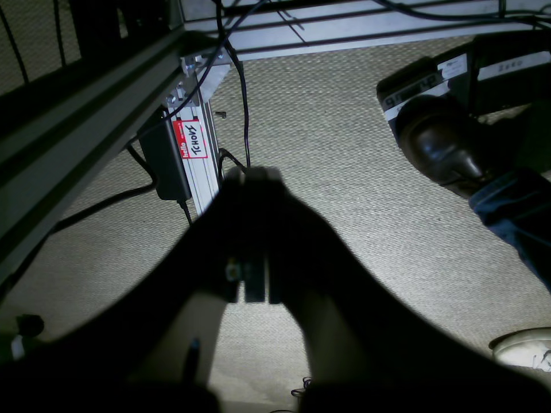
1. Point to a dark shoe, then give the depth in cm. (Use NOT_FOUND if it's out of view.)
(438,147), 50 centimeters
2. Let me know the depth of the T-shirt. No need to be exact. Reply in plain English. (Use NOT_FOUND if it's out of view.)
NOT_FOUND
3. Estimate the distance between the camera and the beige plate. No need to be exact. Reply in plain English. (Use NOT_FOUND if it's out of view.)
NOT_FOUND
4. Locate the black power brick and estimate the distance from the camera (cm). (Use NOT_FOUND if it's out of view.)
(165,158), 55 centimeters
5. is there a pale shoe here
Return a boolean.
true
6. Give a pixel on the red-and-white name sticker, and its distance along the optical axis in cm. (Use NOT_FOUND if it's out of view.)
(191,139), 54 centimeters
